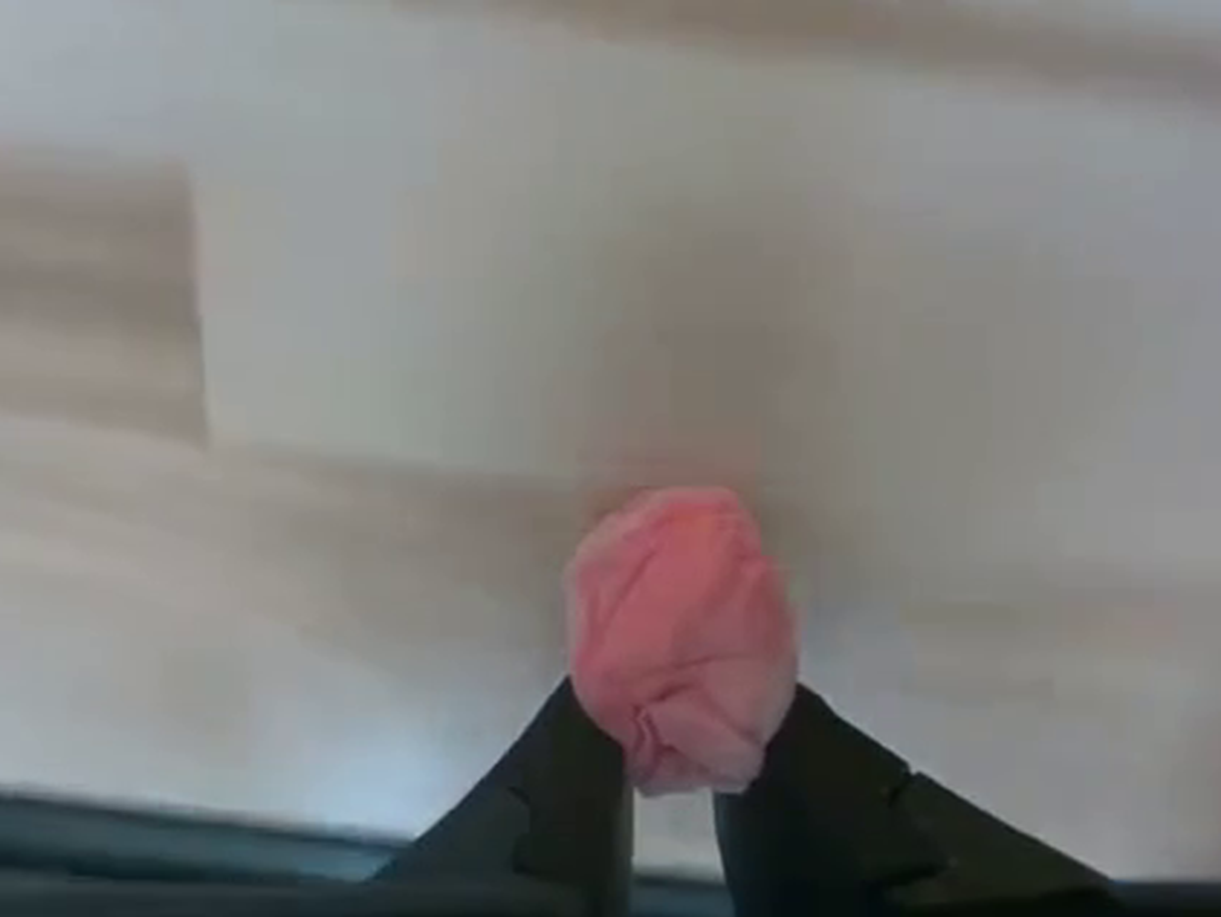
The pink berry at (678,634) — how wide is it in reality?
A: 21 mm B: 10 mm
A: 21 mm
